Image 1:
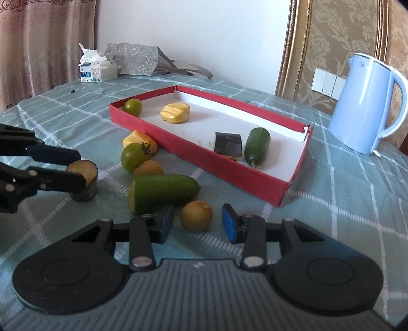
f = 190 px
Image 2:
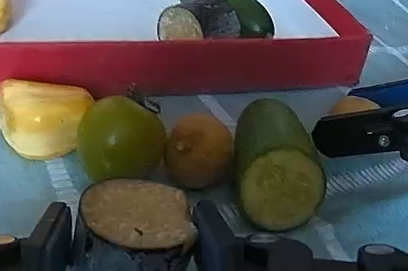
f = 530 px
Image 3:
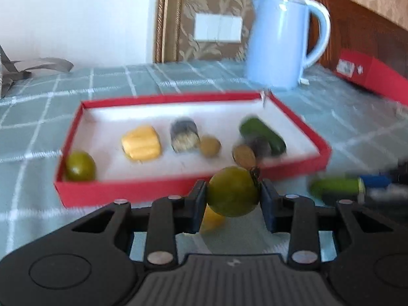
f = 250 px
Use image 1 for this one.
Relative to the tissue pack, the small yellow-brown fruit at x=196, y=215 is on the right in the image.
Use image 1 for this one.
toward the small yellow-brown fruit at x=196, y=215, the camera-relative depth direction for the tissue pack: closer
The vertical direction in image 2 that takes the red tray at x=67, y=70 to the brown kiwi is down.
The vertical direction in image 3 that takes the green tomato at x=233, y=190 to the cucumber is up.
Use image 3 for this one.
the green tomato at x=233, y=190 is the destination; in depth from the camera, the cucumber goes closer
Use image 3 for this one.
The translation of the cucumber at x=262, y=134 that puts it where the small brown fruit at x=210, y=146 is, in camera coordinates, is 0.065 meters to the left, 0.013 meters down and 0.020 meters back.
